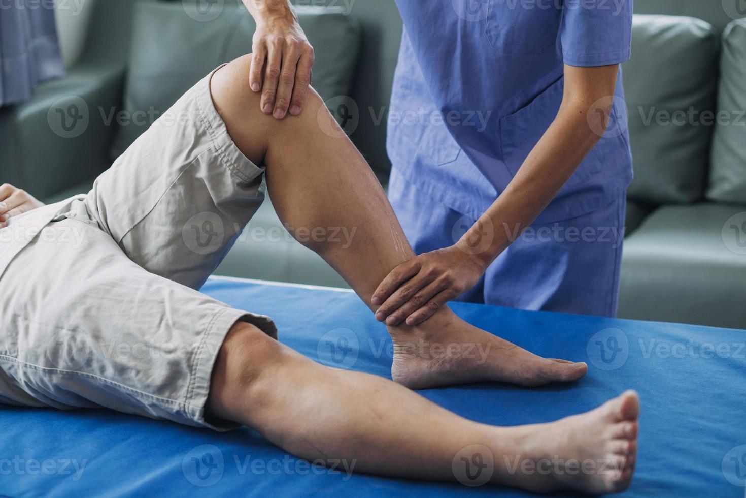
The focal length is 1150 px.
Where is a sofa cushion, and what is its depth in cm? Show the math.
Pixel: (671, 106)
Endpoints: (668, 201), (672, 17)
Span in pixels = √((672 − 668)² + (201 − 17)²) = 184 px
Physical span ≈ 43.0 cm
Depth = focal length × physical span / span in pixels = 1150 × 43.0 / 184 = 268.8 cm
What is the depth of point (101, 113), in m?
3.072
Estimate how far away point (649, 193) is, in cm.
271.5
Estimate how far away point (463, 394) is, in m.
1.577
